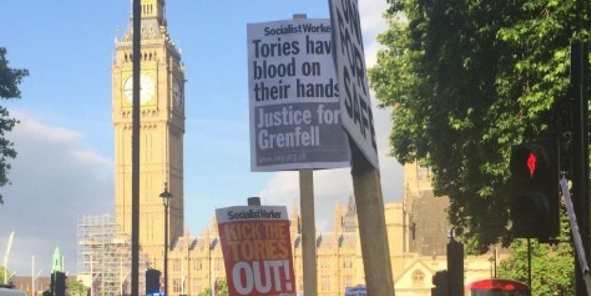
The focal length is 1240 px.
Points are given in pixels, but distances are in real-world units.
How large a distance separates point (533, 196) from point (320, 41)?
3.31m

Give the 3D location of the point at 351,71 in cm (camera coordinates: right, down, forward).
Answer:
(31, -42, 683)

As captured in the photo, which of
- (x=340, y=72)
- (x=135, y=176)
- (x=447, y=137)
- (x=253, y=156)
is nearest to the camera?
(x=340, y=72)

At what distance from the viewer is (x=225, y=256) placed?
11.0m

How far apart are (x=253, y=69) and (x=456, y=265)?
278 inches

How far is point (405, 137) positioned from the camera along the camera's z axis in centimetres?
3970

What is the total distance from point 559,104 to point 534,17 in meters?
17.3

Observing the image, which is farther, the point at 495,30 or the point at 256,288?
the point at 495,30

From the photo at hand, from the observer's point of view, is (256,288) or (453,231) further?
(453,231)

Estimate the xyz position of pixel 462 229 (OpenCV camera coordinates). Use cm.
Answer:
(515, 250, 3826)

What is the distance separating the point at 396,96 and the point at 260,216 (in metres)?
31.0

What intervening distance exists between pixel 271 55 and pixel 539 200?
3.50 meters

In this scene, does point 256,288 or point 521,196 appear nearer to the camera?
point 521,196

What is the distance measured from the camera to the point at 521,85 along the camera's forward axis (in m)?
26.8

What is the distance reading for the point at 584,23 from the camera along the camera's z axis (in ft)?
84.4

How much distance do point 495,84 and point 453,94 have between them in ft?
7.11

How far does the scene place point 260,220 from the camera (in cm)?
1137

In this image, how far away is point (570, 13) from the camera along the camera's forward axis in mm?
25551

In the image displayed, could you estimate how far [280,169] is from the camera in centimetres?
990

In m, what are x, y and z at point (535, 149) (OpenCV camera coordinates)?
(1.43, 0.01, 7.39)

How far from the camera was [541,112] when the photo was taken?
87.0 feet

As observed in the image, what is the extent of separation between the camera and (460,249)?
16303mm

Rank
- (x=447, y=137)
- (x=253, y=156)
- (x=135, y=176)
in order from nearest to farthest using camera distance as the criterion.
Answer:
(x=253, y=156)
(x=135, y=176)
(x=447, y=137)
